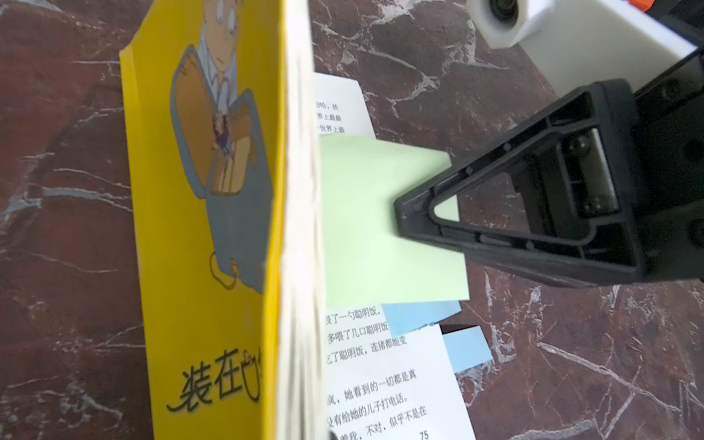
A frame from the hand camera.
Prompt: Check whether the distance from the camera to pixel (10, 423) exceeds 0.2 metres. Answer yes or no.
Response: no

